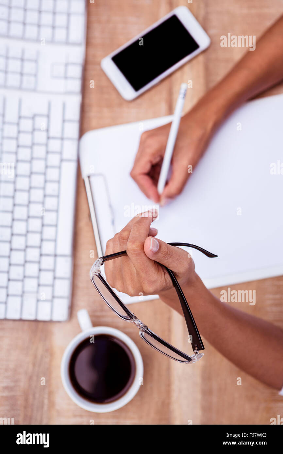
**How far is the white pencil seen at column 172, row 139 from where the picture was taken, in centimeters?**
The white pencil seen at column 172, row 139 lies at roughly 55.7 cm from the camera.

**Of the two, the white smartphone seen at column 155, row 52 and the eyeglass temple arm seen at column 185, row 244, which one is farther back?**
Checking the white smartphone seen at column 155, row 52 against the eyeglass temple arm seen at column 185, row 244, the farther from the camera turns out to be the white smartphone.

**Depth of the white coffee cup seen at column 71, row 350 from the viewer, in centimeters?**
The white coffee cup seen at column 71, row 350 has a depth from the camera of 53.2 cm.

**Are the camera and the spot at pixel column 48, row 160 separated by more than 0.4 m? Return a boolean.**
true

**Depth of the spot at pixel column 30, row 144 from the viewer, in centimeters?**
From the viewpoint of this photo, the spot at pixel column 30, row 144 is 58.5 cm away.

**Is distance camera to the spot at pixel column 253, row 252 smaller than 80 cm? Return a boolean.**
true

